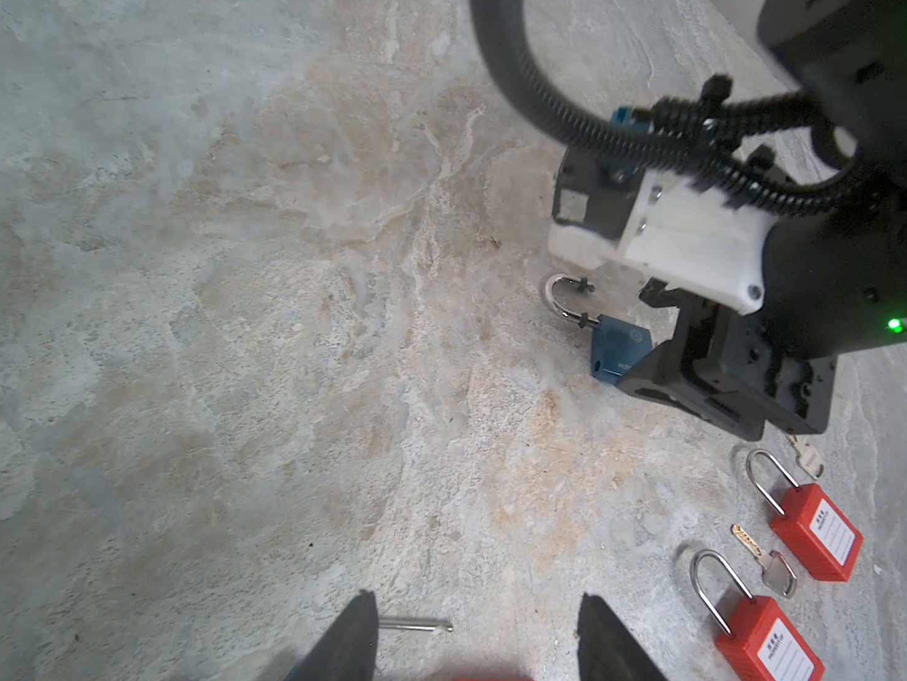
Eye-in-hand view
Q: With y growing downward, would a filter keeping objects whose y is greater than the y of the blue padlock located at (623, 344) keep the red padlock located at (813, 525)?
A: Yes.
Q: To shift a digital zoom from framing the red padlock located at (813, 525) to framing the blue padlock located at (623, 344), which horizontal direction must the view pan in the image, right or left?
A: Left.
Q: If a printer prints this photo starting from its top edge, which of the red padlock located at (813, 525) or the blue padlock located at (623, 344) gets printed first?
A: The blue padlock.
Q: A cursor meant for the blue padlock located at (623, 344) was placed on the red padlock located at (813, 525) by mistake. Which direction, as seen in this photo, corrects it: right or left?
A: Left.
